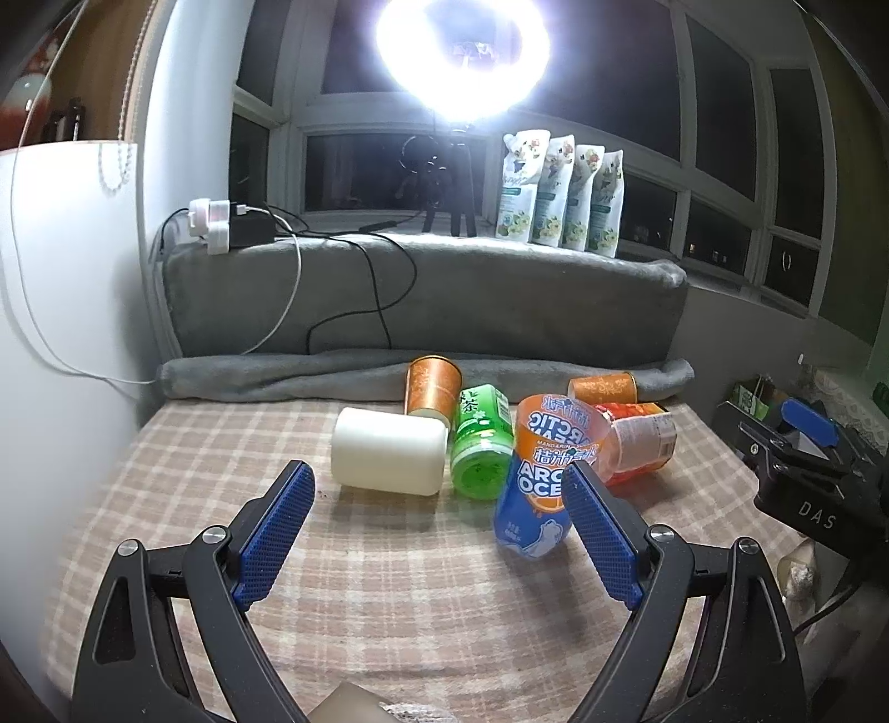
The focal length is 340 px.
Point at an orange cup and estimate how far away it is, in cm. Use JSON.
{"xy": [432, 387], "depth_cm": 37.3}
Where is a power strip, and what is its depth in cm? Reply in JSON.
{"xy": [223, 228], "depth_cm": 35.0}
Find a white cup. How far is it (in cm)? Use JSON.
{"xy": [389, 459], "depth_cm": 27.3}
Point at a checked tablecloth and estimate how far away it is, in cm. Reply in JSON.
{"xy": [389, 584], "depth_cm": 21.9}
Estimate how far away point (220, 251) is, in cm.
36.3
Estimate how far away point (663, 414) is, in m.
0.31
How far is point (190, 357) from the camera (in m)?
0.39
